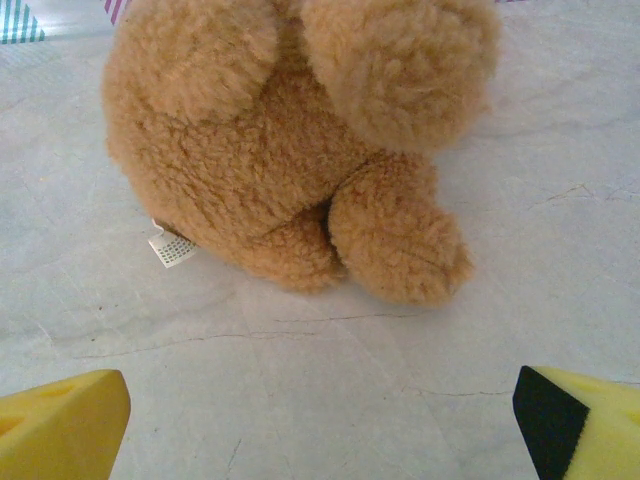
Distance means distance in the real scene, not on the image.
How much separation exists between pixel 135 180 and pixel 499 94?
0.24 metres

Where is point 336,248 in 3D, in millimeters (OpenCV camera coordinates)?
(9, 3, 170)

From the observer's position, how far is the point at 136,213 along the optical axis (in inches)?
9.43

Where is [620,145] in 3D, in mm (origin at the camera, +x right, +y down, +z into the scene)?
(174, -55, 222)

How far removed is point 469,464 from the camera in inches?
5.38

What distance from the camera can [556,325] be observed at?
0.16m

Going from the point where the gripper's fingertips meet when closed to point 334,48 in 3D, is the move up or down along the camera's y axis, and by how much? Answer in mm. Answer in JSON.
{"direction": "up", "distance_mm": 85}

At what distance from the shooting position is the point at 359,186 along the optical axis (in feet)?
0.53

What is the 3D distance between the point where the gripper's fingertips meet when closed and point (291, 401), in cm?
7.3

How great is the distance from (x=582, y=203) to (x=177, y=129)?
19.7 cm

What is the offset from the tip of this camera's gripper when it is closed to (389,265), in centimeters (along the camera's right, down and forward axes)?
(2.7, -2.6, 5.9)

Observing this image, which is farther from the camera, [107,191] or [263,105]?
[107,191]

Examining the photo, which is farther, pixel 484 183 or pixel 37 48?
pixel 37 48

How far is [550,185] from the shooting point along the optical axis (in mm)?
211

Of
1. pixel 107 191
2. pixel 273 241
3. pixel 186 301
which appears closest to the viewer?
pixel 273 241

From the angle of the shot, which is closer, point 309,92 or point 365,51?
point 365,51

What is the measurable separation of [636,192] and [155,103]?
231 millimetres

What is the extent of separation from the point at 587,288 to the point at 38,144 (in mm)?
375

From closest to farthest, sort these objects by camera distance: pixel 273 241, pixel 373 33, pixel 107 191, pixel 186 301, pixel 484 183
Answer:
pixel 373 33
pixel 273 241
pixel 186 301
pixel 484 183
pixel 107 191

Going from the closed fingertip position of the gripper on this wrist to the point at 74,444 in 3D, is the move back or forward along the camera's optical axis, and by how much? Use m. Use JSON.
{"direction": "back", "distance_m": 0.018}

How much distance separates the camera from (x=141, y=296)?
0.20 m

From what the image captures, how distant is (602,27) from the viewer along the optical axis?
1.000ft

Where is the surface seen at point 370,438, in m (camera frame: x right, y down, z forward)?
(0.021, 0.074, 0.146)

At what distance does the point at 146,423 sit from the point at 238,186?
10.4cm

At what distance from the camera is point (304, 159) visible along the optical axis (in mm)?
149

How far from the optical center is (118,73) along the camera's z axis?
13.9cm

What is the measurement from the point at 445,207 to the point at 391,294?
0.08 metres
